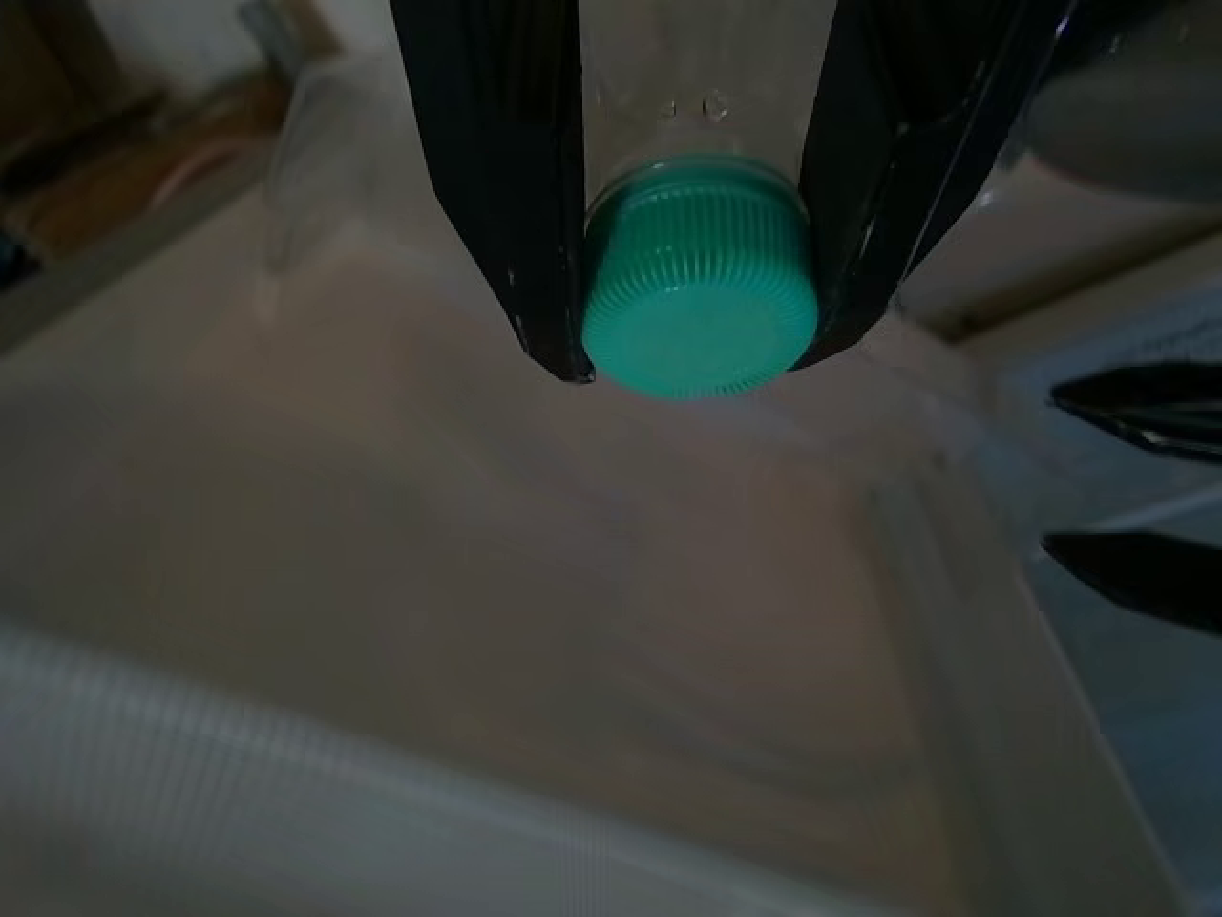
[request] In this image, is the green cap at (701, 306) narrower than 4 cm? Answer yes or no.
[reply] Yes.
